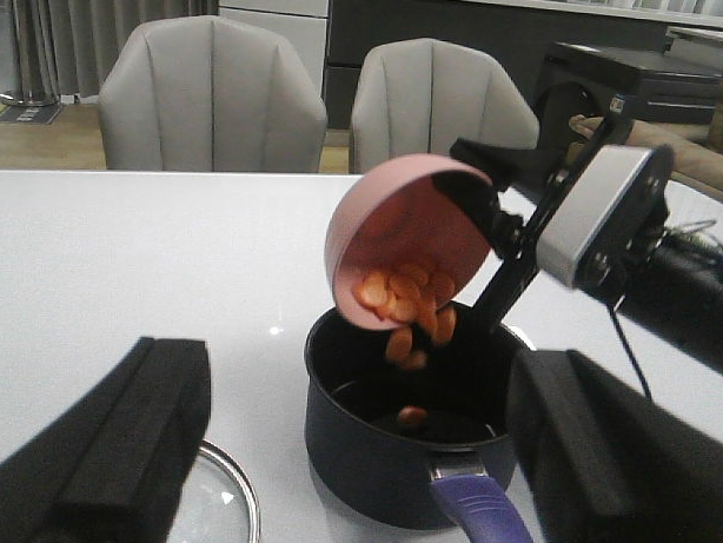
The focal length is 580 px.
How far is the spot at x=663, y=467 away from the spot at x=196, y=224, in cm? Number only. 71.8
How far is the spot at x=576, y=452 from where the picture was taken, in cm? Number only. 8.5
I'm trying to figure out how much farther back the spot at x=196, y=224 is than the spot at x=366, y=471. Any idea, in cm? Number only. 37.2
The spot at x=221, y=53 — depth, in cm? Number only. 128.8
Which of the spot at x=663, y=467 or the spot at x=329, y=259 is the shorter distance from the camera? spot at x=663, y=467
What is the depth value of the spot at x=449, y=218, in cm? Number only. 41.4
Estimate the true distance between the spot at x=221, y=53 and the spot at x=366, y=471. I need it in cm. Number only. 115.0
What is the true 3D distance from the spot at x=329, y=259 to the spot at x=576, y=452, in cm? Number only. 29.8
